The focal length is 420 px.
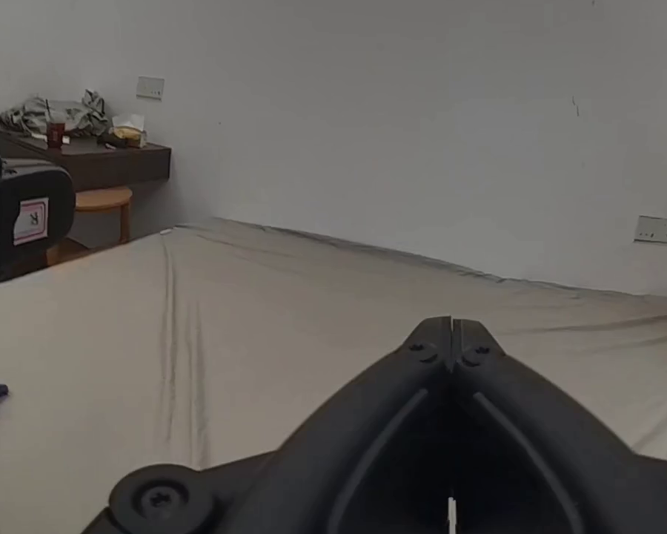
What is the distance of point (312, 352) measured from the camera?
93.0 centimetres

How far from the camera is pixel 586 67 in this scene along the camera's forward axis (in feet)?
3.707

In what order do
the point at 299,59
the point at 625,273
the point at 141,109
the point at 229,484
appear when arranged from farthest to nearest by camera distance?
the point at 141,109, the point at 299,59, the point at 625,273, the point at 229,484

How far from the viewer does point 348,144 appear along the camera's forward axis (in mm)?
1510

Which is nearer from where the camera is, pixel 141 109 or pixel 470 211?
pixel 470 211

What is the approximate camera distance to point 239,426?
689 mm

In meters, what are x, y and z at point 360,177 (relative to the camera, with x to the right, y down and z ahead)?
(0.096, -0.326, 1.532)

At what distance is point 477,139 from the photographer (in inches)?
52.86

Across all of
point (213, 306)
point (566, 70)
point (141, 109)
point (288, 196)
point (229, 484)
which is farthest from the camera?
point (141, 109)

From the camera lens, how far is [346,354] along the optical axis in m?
0.936

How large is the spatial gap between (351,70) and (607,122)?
95.3cm

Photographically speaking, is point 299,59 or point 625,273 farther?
point 299,59

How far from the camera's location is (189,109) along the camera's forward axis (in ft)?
5.640

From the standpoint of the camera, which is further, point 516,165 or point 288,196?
point 288,196

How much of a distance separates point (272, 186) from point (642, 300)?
4.828 ft

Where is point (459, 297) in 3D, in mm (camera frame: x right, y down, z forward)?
(381, 101, 1273)

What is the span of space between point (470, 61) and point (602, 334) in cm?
99.8

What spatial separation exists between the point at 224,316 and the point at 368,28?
1091 millimetres

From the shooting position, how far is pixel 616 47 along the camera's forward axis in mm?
1065

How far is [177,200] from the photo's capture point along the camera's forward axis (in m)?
1.870

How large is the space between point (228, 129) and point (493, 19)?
3.719ft

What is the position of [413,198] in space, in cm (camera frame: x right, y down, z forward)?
(28.5, -24.4, 148.7)

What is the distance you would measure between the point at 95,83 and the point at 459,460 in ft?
7.927
